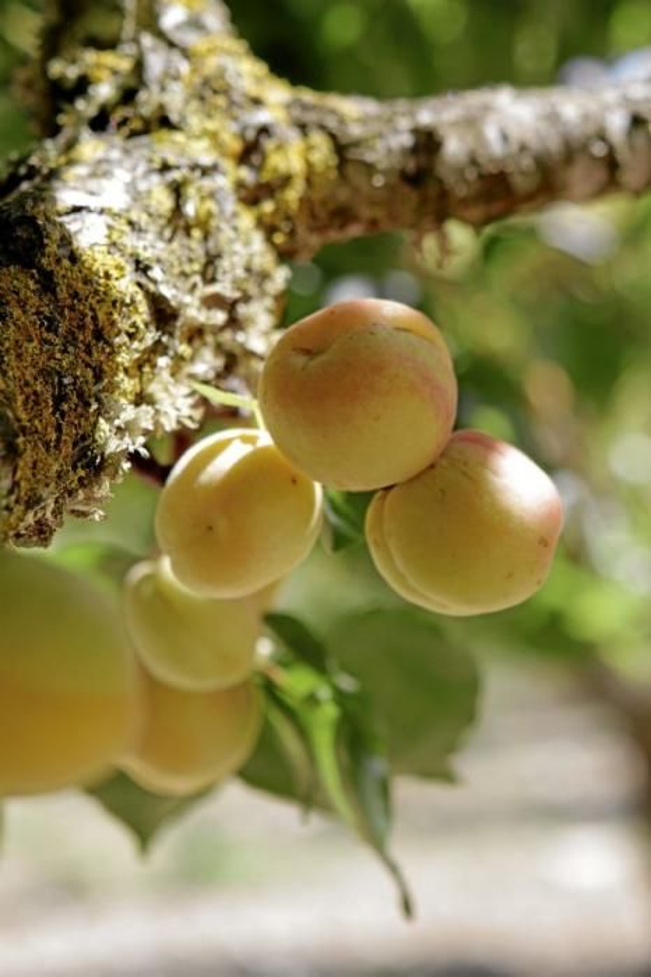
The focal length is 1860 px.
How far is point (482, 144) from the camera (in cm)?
50.3
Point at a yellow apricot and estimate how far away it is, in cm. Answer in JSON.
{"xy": [361, 394], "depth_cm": 37.5}
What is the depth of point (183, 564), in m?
0.40
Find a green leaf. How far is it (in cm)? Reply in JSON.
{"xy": [410, 684], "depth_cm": 54.1}
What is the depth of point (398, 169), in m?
0.49
